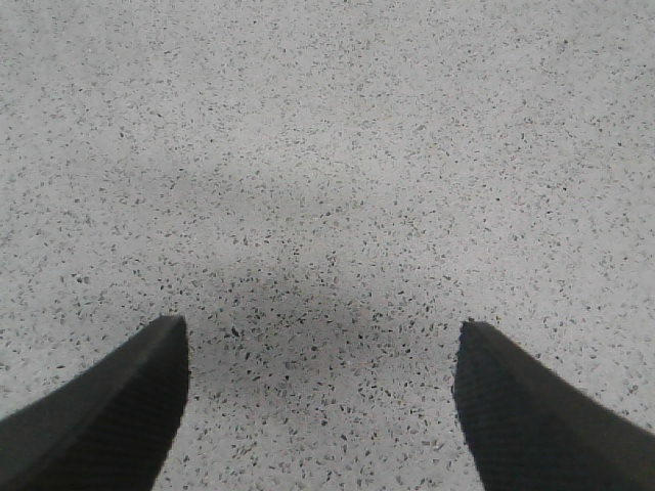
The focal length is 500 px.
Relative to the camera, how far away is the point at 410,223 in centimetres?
28.0

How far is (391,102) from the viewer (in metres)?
0.320

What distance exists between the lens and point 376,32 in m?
0.348

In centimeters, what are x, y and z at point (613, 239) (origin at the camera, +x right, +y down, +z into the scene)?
(15.9, 0.3, 27.9)

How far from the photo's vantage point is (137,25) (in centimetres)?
34.5

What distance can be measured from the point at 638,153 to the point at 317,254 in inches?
8.06

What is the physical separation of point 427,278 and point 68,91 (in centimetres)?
24.8

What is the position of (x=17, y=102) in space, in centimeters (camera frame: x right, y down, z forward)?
(-18.8, -8.1, 31.3)

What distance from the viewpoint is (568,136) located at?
1.021 ft

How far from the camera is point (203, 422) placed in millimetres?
231

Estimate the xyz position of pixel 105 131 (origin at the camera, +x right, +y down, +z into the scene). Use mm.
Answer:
(-131, -61, 304)

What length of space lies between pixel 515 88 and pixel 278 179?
0.545 feet

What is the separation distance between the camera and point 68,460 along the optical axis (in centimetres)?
6.5

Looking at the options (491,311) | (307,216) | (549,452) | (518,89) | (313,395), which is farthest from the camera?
(518,89)

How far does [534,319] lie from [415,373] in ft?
0.226

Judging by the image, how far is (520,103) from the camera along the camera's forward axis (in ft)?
1.057

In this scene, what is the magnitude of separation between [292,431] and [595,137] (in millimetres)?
247

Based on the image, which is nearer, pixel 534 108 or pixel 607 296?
pixel 607 296

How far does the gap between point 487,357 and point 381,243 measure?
0.578 feet

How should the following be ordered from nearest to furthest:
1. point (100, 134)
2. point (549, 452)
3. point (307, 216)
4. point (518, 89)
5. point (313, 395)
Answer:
point (549, 452) → point (313, 395) → point (307, 216) → point (100, 134) → point (518, 89)

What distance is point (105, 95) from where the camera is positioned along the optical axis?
317 mm

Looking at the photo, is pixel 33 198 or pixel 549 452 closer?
pixel 549 452

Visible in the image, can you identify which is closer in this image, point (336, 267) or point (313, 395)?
point (313, 395)
